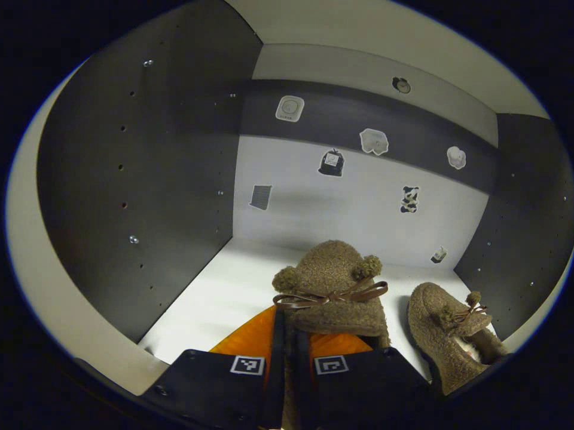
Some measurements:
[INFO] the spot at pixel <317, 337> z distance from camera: 3 inches
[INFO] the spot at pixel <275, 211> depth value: 15 inches
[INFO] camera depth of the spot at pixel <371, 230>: 14 inches
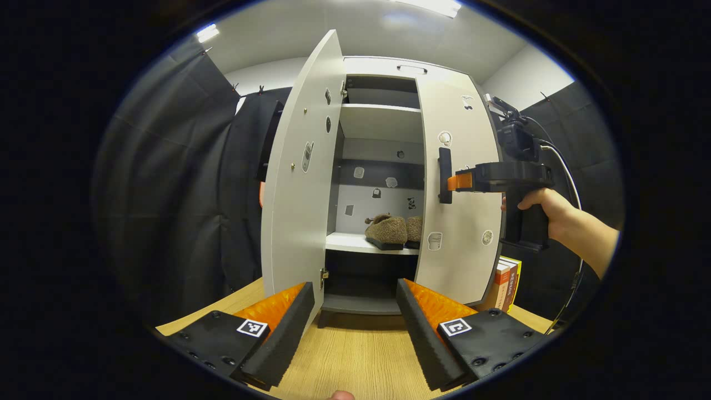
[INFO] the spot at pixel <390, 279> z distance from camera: 26 inches
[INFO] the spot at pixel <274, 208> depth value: 7 inches
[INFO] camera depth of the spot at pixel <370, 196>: 28 inches
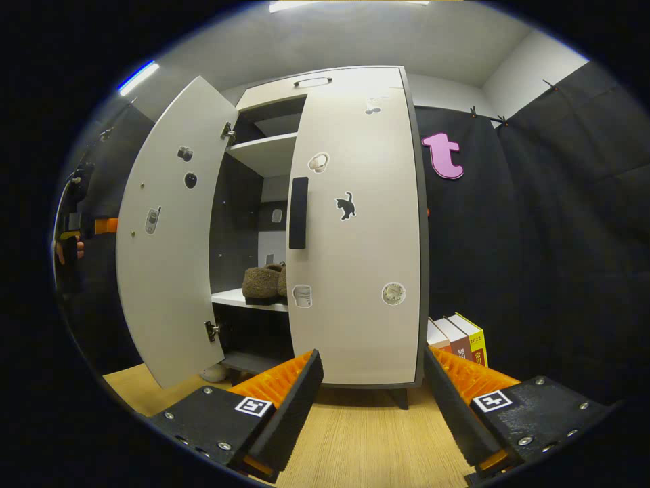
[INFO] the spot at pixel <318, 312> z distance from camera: 16 inches
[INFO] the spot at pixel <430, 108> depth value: 33 inches
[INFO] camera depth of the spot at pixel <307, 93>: 19 inches
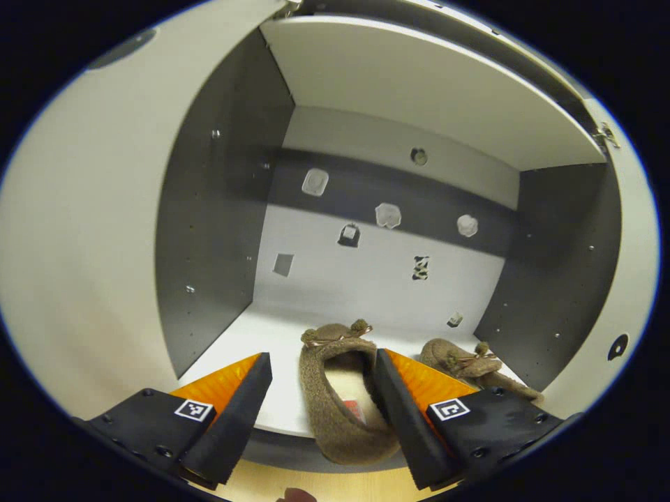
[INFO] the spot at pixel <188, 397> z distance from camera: 3 inches
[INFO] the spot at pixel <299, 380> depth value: 8 inches
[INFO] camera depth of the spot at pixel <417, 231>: 15 inches
